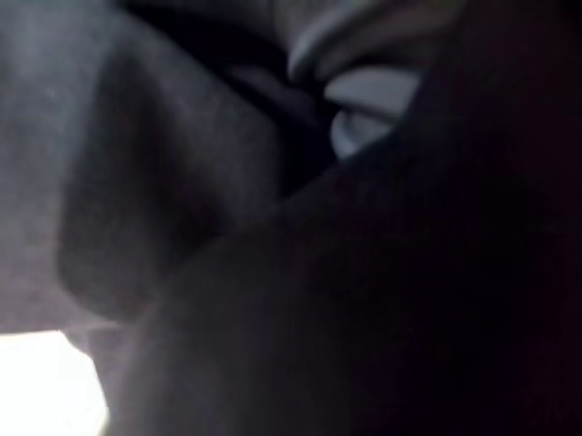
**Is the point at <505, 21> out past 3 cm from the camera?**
yes

